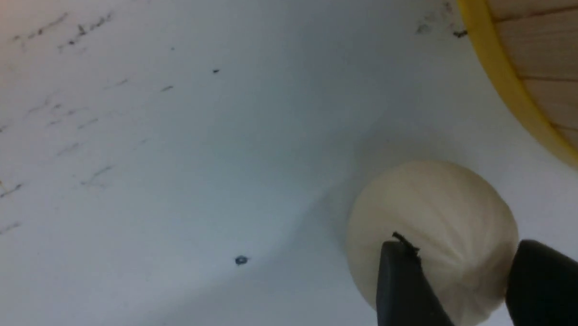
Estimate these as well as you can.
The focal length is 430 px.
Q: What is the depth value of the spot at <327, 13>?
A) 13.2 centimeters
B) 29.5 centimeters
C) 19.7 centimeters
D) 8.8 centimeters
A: A
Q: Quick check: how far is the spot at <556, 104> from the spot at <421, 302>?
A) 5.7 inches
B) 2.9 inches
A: B
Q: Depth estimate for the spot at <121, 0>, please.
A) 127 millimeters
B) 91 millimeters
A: A
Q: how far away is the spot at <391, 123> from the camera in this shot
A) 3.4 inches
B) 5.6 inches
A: B
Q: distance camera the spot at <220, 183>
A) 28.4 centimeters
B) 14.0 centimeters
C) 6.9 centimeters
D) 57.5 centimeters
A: B
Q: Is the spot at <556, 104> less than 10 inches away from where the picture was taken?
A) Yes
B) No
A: A
